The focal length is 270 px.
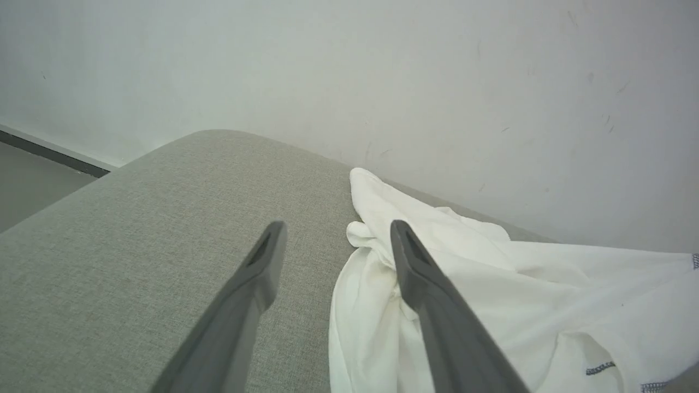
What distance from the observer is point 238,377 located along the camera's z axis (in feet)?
0.196

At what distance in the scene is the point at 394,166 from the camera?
0.613 meters

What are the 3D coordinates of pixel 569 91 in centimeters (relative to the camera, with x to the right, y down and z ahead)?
(40.3, -18.1, 46.9)

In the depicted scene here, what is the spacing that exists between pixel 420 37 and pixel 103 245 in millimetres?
527

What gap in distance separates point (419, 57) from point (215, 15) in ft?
1.326

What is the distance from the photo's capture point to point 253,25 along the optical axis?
1.690 ft

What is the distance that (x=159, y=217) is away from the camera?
253mm

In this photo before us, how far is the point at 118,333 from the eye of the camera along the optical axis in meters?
0.165

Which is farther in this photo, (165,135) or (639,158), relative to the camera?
(165,135)

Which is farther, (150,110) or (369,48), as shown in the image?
(150,110)

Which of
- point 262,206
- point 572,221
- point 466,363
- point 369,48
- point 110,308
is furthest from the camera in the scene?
point 572,221

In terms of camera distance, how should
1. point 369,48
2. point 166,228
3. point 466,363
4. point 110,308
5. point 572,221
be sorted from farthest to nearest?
1. point 572,221
2. point 369,48
3. point 166,228
4. point 110,308
5. point 466,363

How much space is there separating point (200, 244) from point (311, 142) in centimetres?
41.8

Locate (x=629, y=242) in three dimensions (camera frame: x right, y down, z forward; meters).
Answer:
(0.665, 0.120, 0.597)

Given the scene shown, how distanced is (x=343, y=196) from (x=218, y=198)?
0.149 meters

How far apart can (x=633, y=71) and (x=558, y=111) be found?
0.422ft

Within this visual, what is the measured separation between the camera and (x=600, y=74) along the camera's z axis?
0.444 m

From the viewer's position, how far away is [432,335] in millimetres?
66

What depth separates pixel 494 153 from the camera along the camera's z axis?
554 mm

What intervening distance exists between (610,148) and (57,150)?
1.450 m

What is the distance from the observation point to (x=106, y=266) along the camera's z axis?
0.200 metres

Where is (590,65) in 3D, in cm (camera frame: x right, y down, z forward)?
(42.2, -21.8, 44.1)

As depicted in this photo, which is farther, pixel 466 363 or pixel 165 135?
pixel 165 135
